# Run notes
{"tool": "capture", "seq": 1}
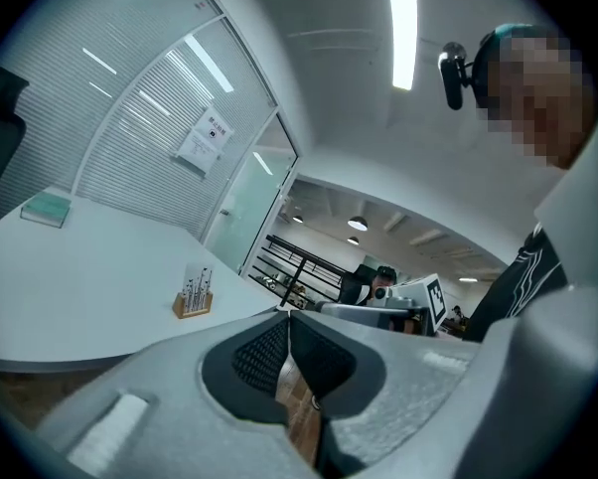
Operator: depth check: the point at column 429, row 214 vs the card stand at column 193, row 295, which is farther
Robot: the point at column 429, row 214
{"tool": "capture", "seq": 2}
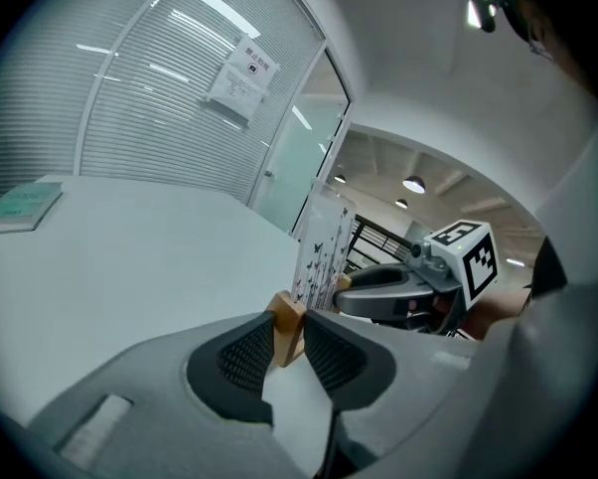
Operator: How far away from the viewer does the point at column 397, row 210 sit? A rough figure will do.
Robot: 4.7 m
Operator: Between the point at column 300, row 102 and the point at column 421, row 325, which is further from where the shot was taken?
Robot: the point at column 300, row 102
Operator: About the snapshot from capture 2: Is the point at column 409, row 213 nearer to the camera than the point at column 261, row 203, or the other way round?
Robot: the point at column 261, row 203
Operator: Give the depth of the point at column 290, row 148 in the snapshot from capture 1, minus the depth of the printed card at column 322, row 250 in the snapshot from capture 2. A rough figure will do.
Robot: 1.9 m
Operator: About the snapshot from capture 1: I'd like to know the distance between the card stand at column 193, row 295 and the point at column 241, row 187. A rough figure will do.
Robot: 2.4 m
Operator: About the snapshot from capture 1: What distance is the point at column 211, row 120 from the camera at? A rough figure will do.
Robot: 0.9 m
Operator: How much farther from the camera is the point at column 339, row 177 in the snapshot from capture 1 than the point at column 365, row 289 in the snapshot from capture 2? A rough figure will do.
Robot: 2.0 m
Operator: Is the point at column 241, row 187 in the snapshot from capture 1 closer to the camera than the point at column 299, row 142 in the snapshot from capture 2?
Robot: no
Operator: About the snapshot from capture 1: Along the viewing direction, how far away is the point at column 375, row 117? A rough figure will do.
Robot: 1.9 m
